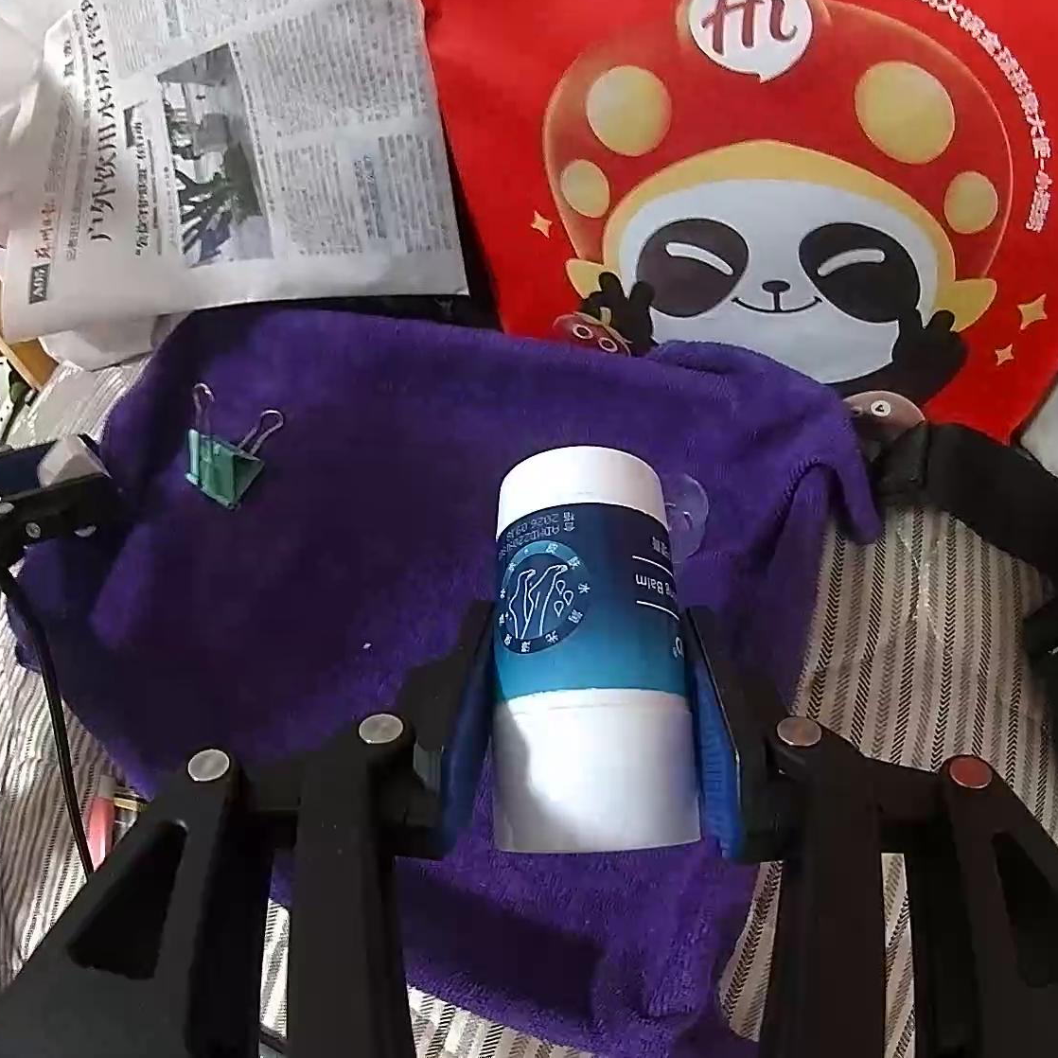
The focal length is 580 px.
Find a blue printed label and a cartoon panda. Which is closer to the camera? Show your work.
Blue printed label: at (588, 633), depth ≈ 8.9 cm
Cartoon panda: at (796, 111), depth ≈ 12.8 cm
Compare the depths: 8.9 < 12.8
Closer to the camera: blue printed label
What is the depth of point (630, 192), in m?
0.168
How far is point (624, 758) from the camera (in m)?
0.079
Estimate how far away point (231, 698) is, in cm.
17.8
